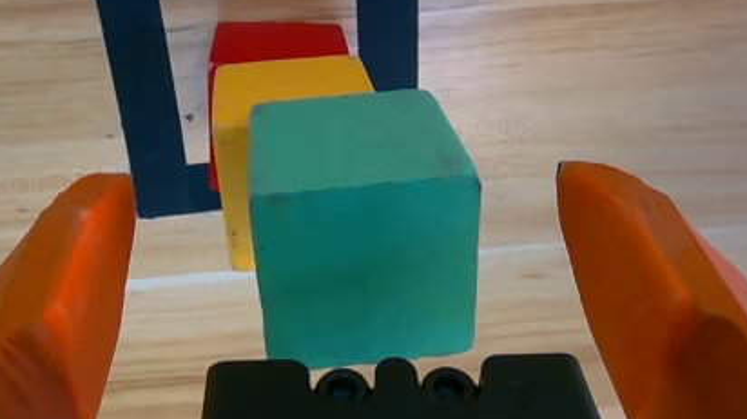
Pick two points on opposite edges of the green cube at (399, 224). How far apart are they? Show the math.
Actual size ~ 3.7 cm
Endpoints: (255, 239), (478, 217)
Size in pixels = sqrt((478 - 255)**2 + (239 - 217)**2) = 224 px
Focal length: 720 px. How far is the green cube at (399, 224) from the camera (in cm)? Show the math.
Distance = focal length * actual size / size in pixels = 720 * 3.7 / 224 = 11.9 cm
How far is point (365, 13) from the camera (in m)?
0.230
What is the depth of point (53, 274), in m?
0.102
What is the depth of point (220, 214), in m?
0.262
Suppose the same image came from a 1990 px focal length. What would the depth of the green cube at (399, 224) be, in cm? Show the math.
Distance = focal length * actual size / size in pixels = 1990 * 3.7 / 224 = 32.9 cm
